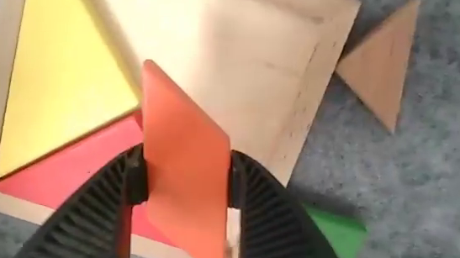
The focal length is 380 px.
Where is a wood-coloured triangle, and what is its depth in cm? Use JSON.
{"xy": [379, 61], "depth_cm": 13.2}
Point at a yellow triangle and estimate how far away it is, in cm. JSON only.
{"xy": [55, 65], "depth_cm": 14.7}
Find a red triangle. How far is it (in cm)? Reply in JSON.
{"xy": [66, 175], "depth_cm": 15.6}
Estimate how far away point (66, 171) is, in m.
0.155
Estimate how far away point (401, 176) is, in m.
0.150
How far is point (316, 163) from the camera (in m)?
0.153
